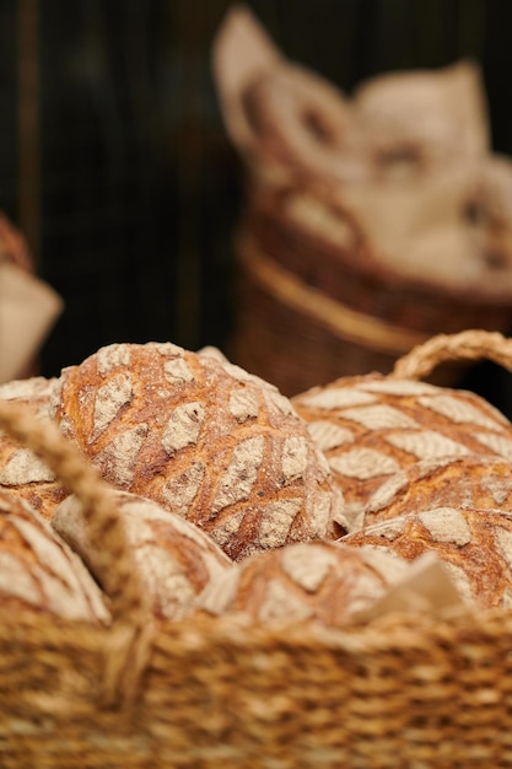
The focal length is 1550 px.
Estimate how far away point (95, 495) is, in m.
0.858
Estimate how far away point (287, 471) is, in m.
1.020
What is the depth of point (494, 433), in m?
1.139
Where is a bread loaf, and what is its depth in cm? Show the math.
Position in the image: (200, 444)
Endpoints: (65, 370), (333, 517)
Apparent size = sqrt((333 - 65)**2 + (517 - 370)**2) = 306 px
True size ~ 20.0 cm
Distance = focal length * true size / apparent size = 1550 * 20.0 / 306 = 101.3 cm
